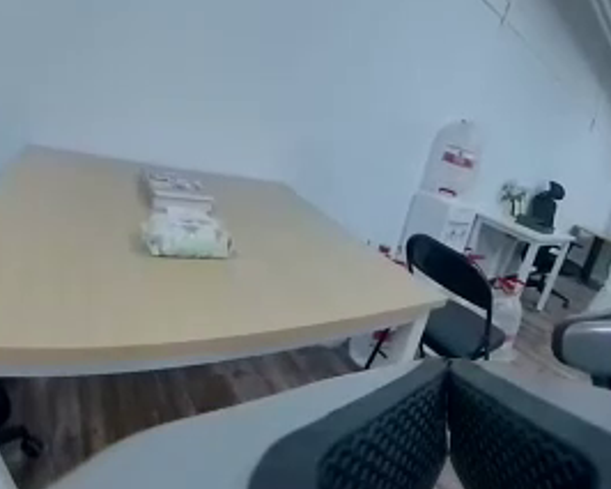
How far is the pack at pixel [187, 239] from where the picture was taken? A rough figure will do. It's roughly 0.7 m from the lens.
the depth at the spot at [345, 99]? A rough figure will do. 1.6 m, roughly.
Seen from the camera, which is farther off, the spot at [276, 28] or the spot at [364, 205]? Probably the spot at [364, 205].
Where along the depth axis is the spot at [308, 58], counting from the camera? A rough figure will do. 1.4 m.
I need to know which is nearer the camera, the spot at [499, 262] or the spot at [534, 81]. The spot at [534, 81] is in front.
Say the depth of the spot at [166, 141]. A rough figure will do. 1.3 m.
